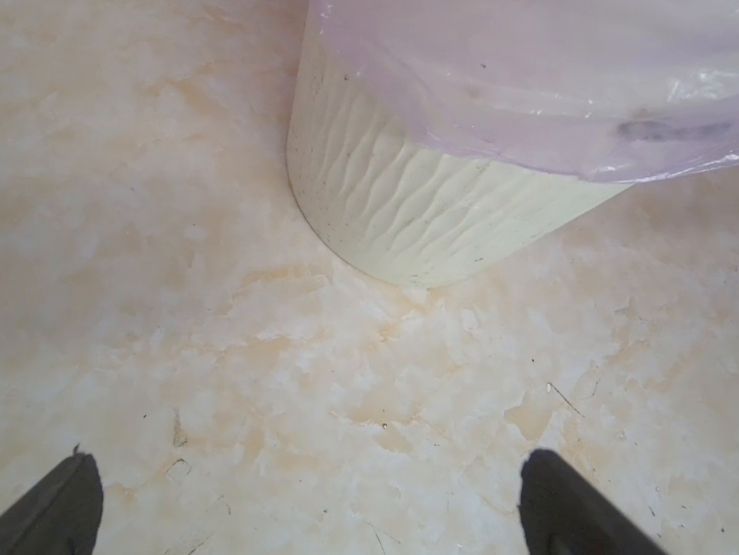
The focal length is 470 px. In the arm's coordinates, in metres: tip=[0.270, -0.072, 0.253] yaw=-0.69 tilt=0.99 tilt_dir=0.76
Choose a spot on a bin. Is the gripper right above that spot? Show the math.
Bin: at (428, 205)
Going straight down, the gripper lands at: (237, 494)
Gap right in the image ~ 0.094 m
Gap up in the image ~ 0.133 m
Image right, in the arm's axes = (cos(yaw), sin(yaw)) = (cos(-0.69), sin(-0.69)) = (0.771, -0.637)
Image up, in the arm's axes = (-sin(yaw), cos(yaw)) = (0.637, 0.771)
Move = gap right * image right + gap up * image up = 0.094 * (0.771, -0.637) + 0.133 * (0.637, 0.771) = (0.157, 0.043) m
Target = tip + move = (0.270, -0.072) + (0.157, 0.043) = (0.427, -0.029) m
Length of the move = sqrt(0.157**2 + 0.043**2) = 0.163 m
Lined up (within 0.02 m)? 0.163 >= 0.02, so no
